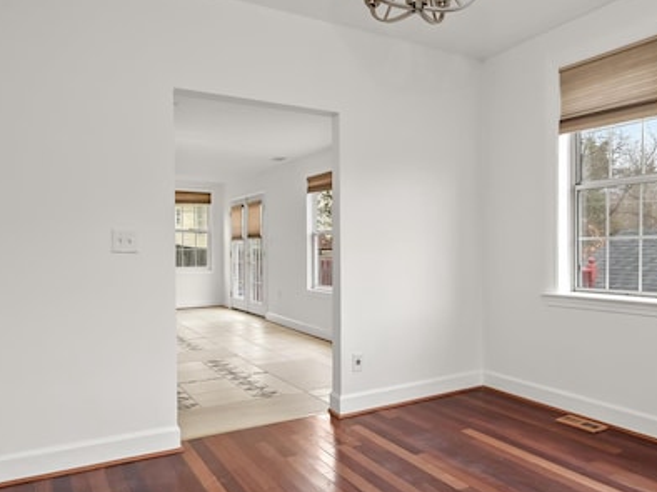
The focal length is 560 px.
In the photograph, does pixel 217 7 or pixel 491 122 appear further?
pixel 491 122

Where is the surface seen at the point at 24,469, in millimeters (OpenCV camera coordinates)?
(-1504, 1111, 3042)

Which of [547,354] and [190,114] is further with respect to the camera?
[190,114]

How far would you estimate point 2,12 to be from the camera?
2989 mm

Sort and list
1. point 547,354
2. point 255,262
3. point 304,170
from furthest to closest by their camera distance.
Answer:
point 255,262
point 304,170
point 547,354

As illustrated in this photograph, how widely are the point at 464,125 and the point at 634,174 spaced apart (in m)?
1.43

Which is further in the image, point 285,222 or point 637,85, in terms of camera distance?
point 285,222

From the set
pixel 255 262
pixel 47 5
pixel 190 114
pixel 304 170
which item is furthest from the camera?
pixel 255 262

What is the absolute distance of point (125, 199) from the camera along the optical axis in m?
3.27

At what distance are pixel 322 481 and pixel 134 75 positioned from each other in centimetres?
242

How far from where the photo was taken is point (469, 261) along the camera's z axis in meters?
4.48

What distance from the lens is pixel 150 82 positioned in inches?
130

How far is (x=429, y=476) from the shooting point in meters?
2.86

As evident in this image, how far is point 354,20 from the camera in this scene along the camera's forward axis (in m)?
3.77

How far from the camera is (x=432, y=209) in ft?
14.1

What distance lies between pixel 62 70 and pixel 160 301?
1351 mm

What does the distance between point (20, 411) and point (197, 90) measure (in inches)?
76.9

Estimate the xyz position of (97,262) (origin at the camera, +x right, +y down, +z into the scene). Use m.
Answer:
(-1.24, 0.08, 3.21)

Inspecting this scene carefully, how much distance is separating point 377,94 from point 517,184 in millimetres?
1271

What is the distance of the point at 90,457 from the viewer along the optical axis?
125 inches

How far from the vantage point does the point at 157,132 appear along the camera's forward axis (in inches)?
131

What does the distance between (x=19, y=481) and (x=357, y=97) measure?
9.73 feet

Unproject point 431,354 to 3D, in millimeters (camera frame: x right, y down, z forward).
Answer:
(803, 833, 4302)
